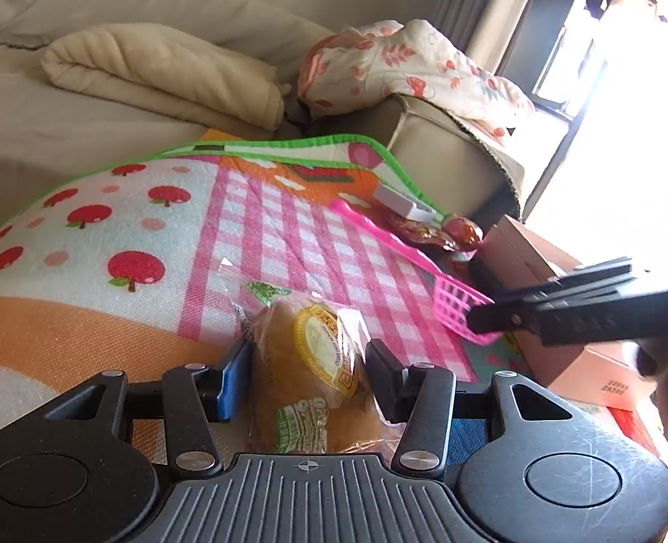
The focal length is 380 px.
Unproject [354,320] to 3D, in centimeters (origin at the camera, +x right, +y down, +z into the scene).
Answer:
(0.8, 1.8, 14.4)

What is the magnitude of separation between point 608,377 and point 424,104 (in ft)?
1.35

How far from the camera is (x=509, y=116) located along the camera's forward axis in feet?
1.84

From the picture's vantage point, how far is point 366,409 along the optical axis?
121mm

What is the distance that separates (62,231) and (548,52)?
132.7 cm

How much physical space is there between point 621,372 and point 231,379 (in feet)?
1.09

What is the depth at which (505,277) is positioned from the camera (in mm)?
356

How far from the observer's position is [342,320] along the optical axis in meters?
0.14

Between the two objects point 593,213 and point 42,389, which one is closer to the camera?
point 42,389

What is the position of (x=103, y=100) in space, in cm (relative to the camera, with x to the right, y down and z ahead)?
(-38.8, -29.1, 51.1)

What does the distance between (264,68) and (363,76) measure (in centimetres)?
25.5

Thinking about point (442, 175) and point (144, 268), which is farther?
point (442, 175)

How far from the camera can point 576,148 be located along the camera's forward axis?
2.34 metres

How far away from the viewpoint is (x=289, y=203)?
0.32 meters

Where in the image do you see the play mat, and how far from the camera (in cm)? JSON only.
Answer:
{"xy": [103, 330], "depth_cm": 13.9}

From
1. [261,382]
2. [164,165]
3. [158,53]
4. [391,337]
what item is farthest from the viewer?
[158,53]

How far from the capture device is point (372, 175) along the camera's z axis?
1.534 feet

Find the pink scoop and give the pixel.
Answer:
(453,305)

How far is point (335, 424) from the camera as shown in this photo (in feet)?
0.38

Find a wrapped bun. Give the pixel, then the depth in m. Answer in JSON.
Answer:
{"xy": [311, 360], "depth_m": 0.123}
